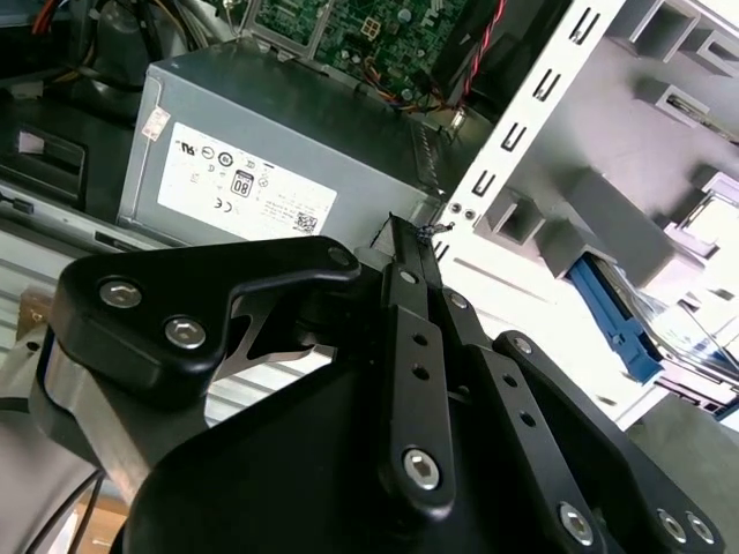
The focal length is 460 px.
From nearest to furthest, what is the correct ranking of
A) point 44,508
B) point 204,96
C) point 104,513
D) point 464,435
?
point 464,435, point 204,96, point 44,508, point 104,513

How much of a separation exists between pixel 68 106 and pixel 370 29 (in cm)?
22.5

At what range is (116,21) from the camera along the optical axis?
0.311 meters

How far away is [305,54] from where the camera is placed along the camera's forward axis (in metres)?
0.295

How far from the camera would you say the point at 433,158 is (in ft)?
0.871

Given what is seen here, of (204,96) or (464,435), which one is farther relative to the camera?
(204,96)

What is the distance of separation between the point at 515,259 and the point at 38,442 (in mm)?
450

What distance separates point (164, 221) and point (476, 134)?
17.3cm

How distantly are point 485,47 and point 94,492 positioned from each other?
0.553 meters

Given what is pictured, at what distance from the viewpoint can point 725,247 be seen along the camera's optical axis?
38.0cm

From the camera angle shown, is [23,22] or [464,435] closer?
[464,435]

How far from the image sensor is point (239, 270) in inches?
3.68

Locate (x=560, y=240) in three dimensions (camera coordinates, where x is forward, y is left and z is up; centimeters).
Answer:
(37.7, -15.9, 2.8)

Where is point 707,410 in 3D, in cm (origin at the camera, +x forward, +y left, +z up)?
(28.4, -21.3, -8.5)

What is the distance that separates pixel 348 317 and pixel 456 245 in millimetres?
111

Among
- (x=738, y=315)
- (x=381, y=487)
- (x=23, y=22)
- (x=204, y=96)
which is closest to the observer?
(x=381, y=487)

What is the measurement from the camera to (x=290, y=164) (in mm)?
207

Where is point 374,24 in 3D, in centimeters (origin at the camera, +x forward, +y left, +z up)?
(29.1, -0.4, 16.0)

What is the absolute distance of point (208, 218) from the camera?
0.222 meters

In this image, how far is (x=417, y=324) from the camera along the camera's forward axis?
0.098 meters

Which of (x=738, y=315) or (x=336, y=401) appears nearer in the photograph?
(x=336, y=401)

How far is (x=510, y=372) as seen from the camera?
96 mm

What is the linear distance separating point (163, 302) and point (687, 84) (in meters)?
0.381
